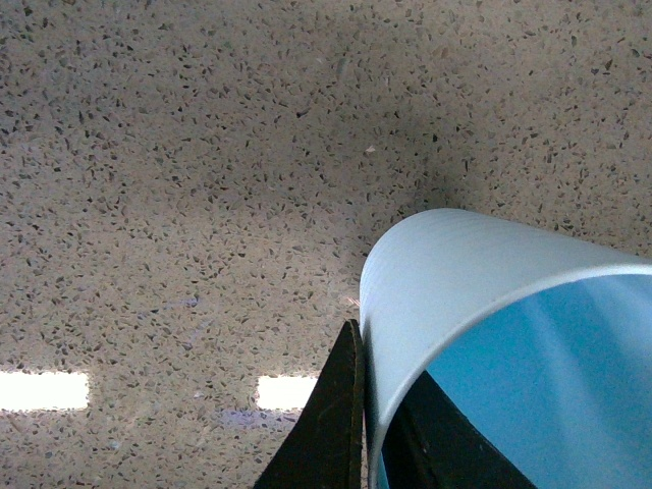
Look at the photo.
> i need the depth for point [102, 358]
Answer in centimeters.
Close to 15.9 centimeters.
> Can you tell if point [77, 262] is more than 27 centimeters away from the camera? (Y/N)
N
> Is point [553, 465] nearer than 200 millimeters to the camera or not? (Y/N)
Y
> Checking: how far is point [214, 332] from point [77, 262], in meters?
~0.058 meters
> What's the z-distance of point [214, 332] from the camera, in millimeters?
Depth: 162 millimeters.
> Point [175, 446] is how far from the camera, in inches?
The camera is 6.6 inches from point [175, 446].
